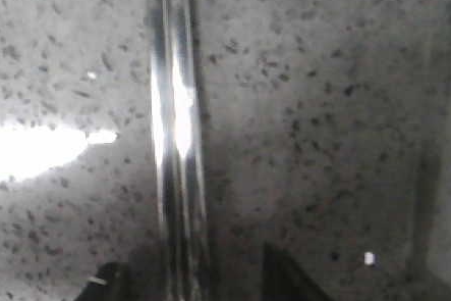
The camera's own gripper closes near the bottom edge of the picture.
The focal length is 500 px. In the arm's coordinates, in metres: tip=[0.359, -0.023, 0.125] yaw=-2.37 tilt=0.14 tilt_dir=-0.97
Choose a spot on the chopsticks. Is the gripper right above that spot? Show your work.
Chopsticks: pixel (179, 183)
Where the gripper would land: (201, 279)
Offset right in the image ~ -0.005 m
Offset up in the image ~ 0.025 m
Image right, in the arm's axes = (cos(yaw), sin(yaw)) = (cos(-2.37), sin(-2.37)) = (-0.717, -0.697)
Image up, in the arm's axes = (-sin(yaw), cos(yaw)) = (0.697, -0.717)
Move = offset right * image right + offset up * image up = -0.005 * (-0.717, -0.697) + 0.025 * (0.697, -0.717) = (0.021, -0.014) m
Target = tip + move = (0.359, -0.023) + (0.021, -0.014) = (0.380, -0.037) m
Length of the move = sqrt(0.021**2 + (-0.014)**2) = 0.025 m
Lined up (within 0.02 m)? 0.025 >= 0.02, so no
